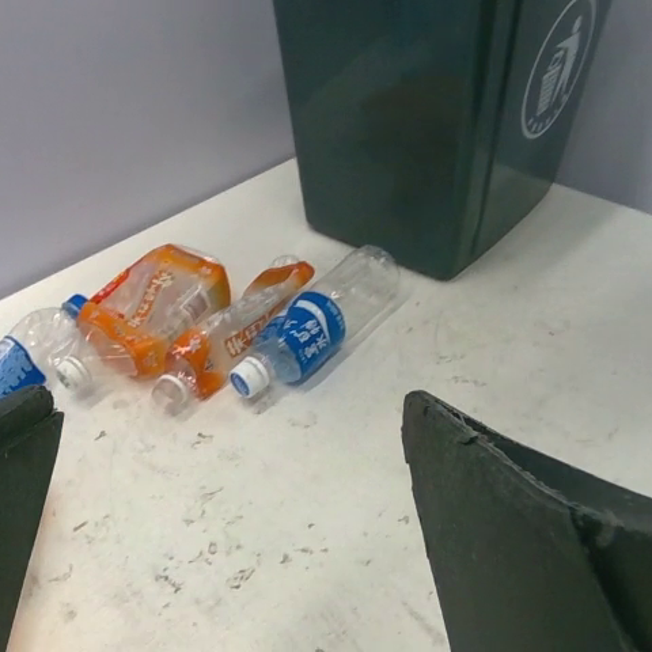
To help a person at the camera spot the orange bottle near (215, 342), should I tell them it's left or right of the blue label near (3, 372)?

right

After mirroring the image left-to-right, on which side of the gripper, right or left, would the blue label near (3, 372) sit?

right

